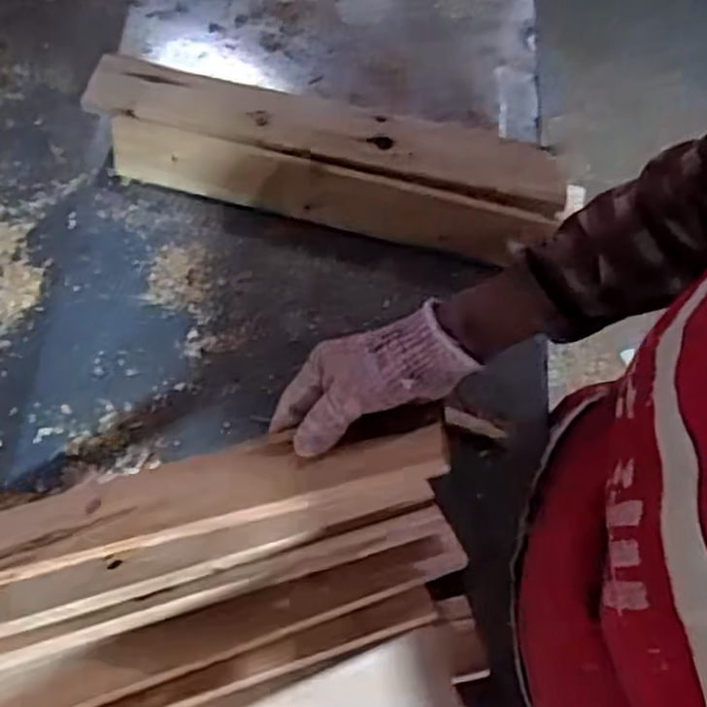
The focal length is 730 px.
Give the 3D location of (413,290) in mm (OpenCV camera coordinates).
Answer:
(63, -66, 767)

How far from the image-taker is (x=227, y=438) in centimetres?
71.6

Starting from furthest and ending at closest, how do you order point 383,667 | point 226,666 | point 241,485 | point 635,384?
point 226,666 → point 241,485 → point 383,667 → point 635,384

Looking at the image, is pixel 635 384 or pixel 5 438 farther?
pixel 5 438

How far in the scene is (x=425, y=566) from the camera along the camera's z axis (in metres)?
0.642

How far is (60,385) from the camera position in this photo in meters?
0.729

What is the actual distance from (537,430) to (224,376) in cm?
31.8

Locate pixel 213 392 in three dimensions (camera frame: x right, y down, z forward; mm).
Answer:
(-140, 39, 731)

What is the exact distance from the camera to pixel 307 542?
2.062 feet

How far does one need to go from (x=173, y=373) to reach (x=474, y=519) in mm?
330

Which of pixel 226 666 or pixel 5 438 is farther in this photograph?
pixel 5 438

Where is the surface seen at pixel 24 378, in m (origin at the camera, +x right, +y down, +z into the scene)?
(-0.329, 0.025, 0.732)

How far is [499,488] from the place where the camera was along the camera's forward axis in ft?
2.324

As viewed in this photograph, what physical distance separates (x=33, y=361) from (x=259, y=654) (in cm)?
36.8

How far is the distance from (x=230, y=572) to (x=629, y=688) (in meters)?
0.400

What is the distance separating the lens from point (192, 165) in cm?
78.1

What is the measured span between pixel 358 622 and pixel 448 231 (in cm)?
39.5

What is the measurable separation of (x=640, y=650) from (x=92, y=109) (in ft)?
2.430

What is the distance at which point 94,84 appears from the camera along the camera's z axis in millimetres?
768

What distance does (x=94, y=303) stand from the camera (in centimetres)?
75.9

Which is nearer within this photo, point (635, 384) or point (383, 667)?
point (635, 384)

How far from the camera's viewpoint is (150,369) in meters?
0.739

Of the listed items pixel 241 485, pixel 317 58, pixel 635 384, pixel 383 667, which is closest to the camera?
pixel 635 384
